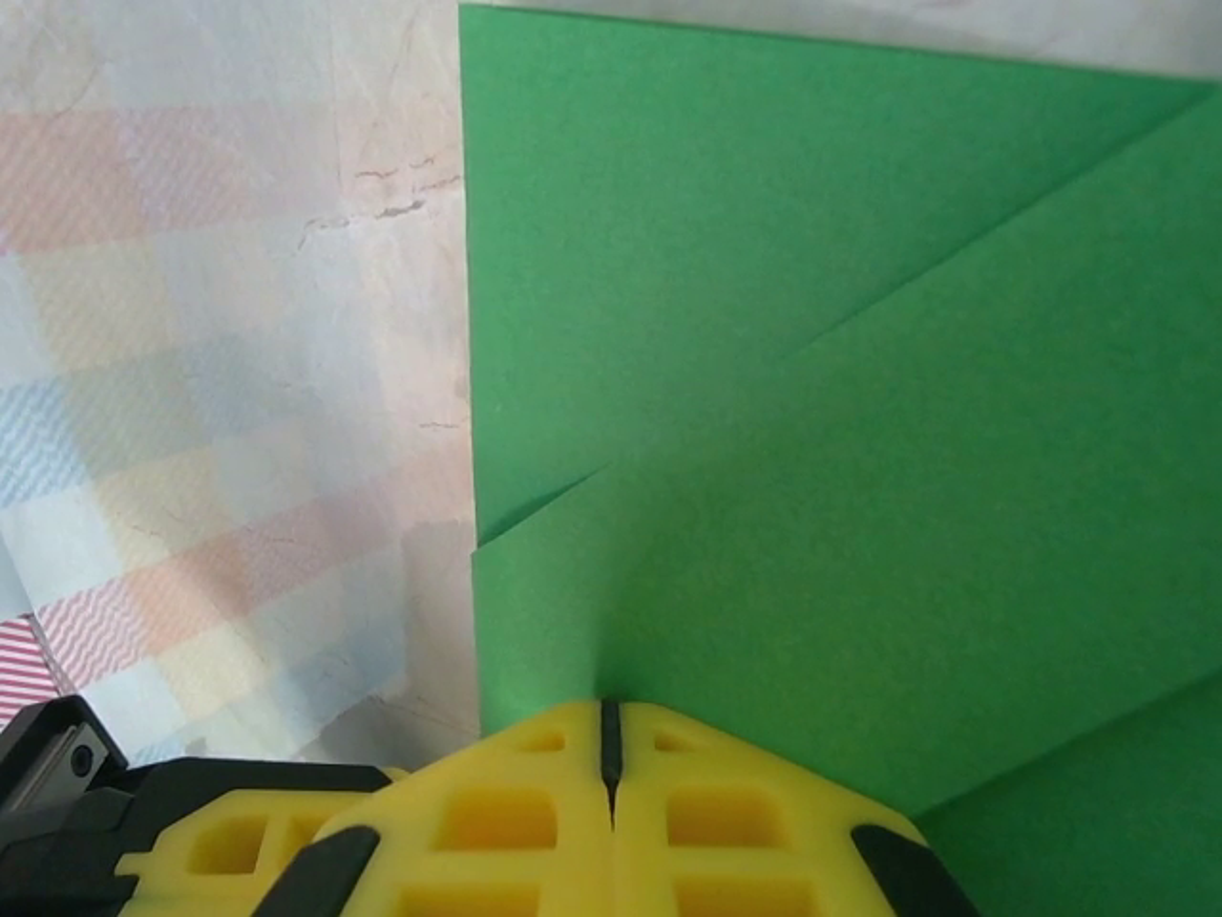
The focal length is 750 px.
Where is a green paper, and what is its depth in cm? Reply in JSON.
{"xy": [930, 558], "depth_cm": 5.8}
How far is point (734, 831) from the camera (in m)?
0.072
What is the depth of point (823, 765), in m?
0.072
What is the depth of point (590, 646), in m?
0.090
